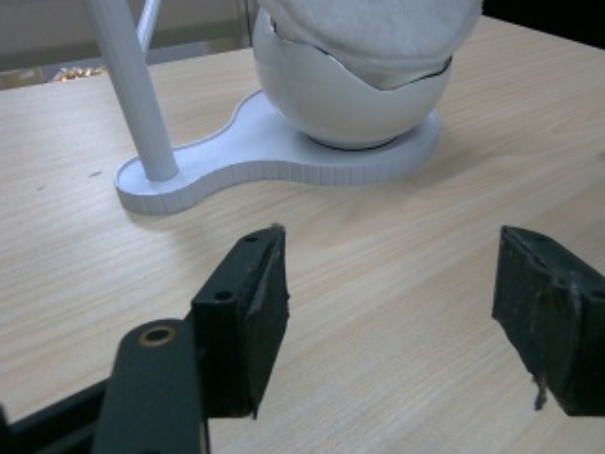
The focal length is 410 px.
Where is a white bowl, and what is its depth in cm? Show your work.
Position in the image: (352, 116)
Opposite edges: (257, 67), (426, 115)
Apparent size = sqrt((426 - 257)^2 + (115 - 67)^2) = 176 px
Actual size: about 11.2 cm
Distance from the camera = focal length * actual size / apparent size = 410 * 11.2 / 176 = 26.1 cm
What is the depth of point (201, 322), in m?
0.069
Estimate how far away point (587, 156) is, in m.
0.324
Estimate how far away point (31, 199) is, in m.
0.258
